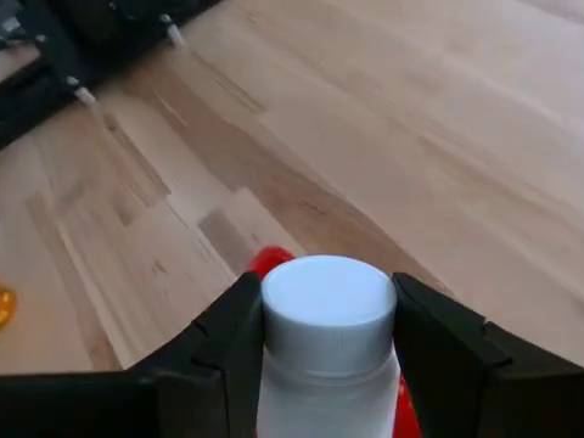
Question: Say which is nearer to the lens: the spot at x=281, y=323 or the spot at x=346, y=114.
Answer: the spot at x=281, y=323

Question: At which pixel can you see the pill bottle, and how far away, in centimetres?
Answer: x=327, y=335, 8.6 cm

